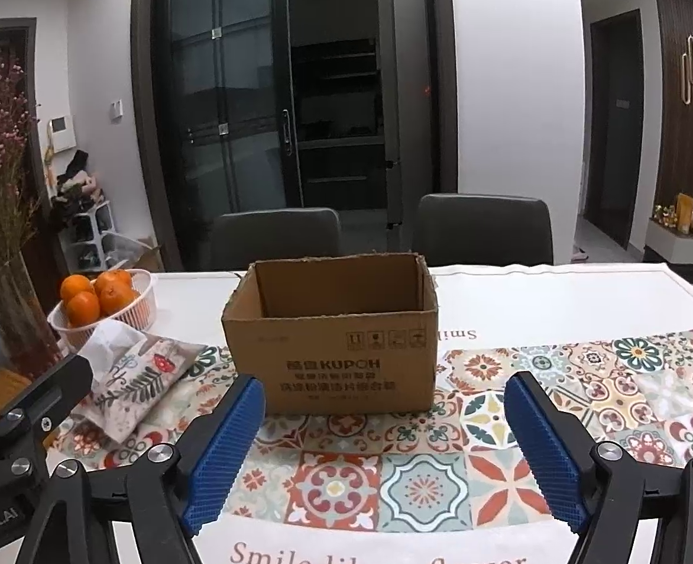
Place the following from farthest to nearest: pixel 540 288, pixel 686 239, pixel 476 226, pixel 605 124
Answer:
pixel 605 124, pixel 686 239, pixel 476 226, pixel 540 288

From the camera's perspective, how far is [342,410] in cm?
42.0

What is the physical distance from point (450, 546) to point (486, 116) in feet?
4.826

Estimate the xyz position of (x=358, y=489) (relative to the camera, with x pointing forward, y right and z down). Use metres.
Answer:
(0.330, 0.008, 0.211)

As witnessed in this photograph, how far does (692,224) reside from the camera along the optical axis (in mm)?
1640

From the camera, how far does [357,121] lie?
3235mm

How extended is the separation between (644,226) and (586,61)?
1.752 metres

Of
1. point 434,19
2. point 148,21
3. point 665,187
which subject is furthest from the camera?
point 665,187

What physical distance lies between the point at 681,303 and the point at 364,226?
2664 millimetres

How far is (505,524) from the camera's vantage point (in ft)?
0.865

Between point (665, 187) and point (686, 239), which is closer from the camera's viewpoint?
point (686, 239)

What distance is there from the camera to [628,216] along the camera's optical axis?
92.53 inches

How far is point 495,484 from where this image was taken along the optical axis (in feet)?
1.006

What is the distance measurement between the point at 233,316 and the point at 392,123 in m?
1.486

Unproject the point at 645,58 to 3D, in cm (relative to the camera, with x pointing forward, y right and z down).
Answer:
(164.0, 218.9, -171.0)

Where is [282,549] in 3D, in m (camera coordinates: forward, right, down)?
(0.271, -0.067, 0.249)

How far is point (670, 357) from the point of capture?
0.397 meters

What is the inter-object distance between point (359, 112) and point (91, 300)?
3.166 metres

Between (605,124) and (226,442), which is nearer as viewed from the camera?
(226,442)

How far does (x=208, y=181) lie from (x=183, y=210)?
23.4 cm

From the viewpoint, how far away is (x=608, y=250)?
2.403 m

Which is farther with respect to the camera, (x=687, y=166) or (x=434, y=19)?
(x=687, y=166)

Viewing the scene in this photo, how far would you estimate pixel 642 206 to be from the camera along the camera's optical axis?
2097 mm
